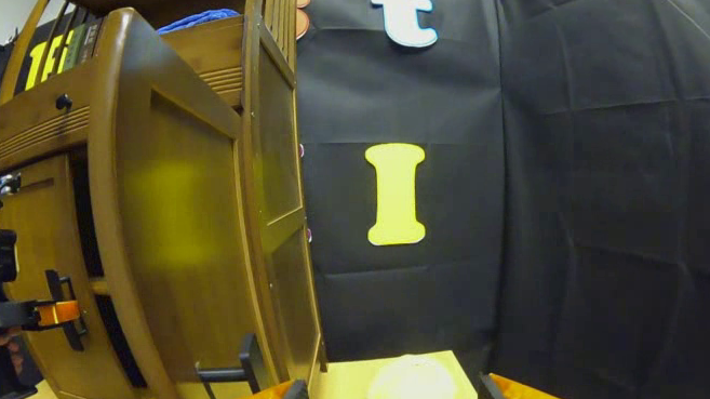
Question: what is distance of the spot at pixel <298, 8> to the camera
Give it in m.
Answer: approximately 0.939 metres

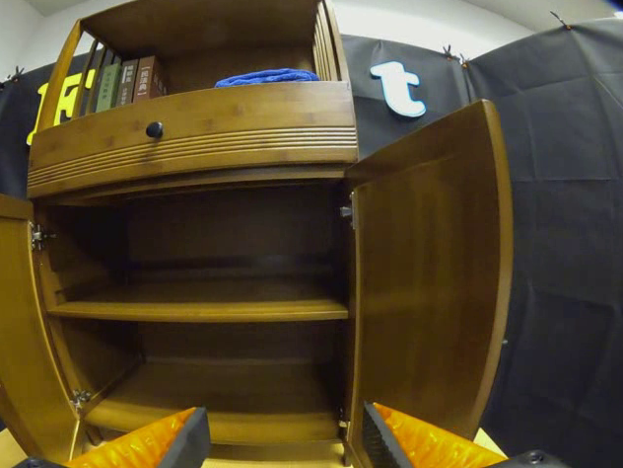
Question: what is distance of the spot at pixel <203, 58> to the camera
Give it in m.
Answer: approximately 0.778 metres

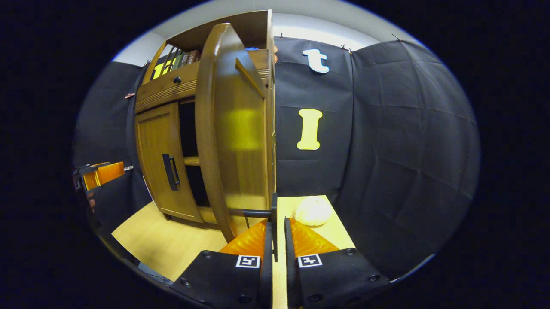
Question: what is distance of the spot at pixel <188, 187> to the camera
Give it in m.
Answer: approximately 0.404 metres

